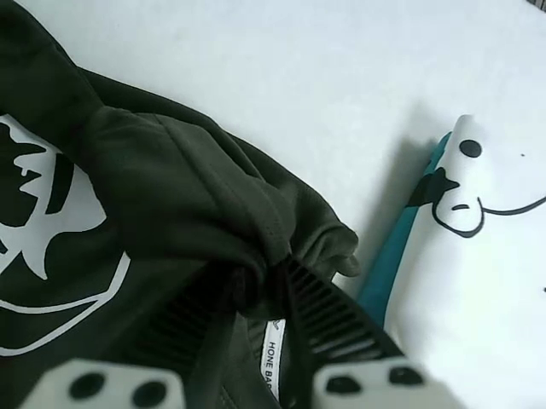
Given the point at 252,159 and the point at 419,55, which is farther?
the point at 419,55

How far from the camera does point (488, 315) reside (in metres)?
0.187

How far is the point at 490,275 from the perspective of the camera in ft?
0.627

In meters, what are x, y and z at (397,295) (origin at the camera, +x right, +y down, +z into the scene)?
(0.064, 0.047, 0.191)

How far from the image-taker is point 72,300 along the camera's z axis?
0.564 feet

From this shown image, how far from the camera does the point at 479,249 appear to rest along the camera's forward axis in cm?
19.2

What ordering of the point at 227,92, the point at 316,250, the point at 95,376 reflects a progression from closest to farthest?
1. the point at 95,376
2. the point at 316,250
3. the point at 227,92

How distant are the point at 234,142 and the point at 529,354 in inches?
7.03

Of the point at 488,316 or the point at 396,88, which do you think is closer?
the point at 488,316

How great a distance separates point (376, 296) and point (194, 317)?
0.442ft

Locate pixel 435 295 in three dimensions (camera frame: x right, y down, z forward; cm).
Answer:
(7.9, 4.6, 18.5)

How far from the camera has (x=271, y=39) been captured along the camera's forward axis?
8.85 inches

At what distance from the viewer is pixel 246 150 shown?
19.6cm

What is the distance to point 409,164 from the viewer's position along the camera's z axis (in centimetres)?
23.5

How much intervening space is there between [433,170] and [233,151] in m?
0.112

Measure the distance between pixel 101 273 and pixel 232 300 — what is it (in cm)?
9.0

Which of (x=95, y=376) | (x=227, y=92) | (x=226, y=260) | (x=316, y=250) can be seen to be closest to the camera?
(x=95, y=376)

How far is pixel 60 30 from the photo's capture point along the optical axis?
0.663 feet

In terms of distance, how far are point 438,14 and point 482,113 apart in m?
0.070

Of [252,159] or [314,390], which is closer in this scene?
[314,390]

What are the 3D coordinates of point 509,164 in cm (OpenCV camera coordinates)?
(12.6, -1.8, 20.3)

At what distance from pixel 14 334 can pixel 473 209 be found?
22.0cm

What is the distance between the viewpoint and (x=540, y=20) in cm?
26.5
